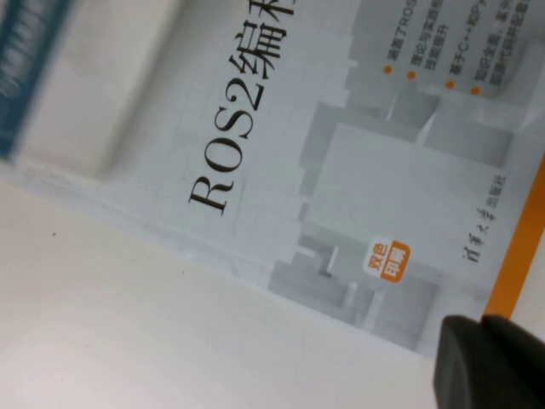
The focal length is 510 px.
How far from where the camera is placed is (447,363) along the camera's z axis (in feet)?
0.37

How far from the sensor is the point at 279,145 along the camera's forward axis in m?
0.19

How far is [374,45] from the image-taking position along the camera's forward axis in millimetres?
184

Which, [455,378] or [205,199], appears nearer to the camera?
[455,378]

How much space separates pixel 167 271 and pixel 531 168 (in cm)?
15.3

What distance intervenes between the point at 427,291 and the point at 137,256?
0.13 m

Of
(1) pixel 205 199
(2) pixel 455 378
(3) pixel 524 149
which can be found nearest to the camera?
(2) pixel 455 378

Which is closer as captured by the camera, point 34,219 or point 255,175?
point 255,175

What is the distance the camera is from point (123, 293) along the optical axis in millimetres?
242

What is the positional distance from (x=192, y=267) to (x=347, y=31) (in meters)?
0.12

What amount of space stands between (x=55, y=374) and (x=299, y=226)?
0.15 m

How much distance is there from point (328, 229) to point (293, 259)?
18 mm

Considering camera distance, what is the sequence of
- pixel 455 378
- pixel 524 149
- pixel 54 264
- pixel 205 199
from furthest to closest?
pixel 54 264 → pixel 205 199 → pixel 524 149 → pixel 455 378

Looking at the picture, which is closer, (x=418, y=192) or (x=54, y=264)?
(x=418, y=192)

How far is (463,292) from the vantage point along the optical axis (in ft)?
0.58

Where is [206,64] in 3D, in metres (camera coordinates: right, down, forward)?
(-0.025, -0.060, 0.204)

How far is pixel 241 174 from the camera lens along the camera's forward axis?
0.653 ft

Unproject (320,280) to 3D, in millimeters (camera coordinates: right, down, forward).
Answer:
(18, 24, 191)

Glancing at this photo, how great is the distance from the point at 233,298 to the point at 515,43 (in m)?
0.14

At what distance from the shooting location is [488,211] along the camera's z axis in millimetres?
174

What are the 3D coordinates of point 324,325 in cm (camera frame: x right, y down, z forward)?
(2.2, 4.5, 21.4)

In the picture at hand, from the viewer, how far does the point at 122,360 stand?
9.54 inches

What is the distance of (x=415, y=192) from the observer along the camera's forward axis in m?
0.18
